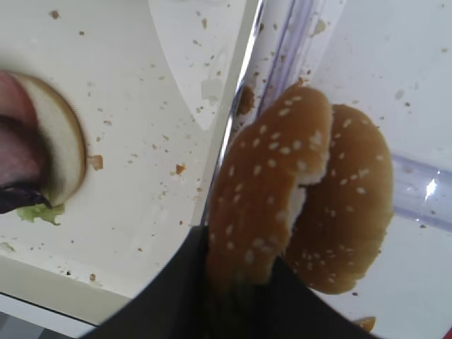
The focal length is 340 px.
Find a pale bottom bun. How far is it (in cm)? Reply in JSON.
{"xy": [58, 126], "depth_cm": 20.7}
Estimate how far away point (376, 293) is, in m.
0.23
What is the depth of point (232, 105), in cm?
19.8
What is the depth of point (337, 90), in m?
0.19
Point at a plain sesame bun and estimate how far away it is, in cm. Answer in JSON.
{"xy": [340, 231], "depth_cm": 13.1}
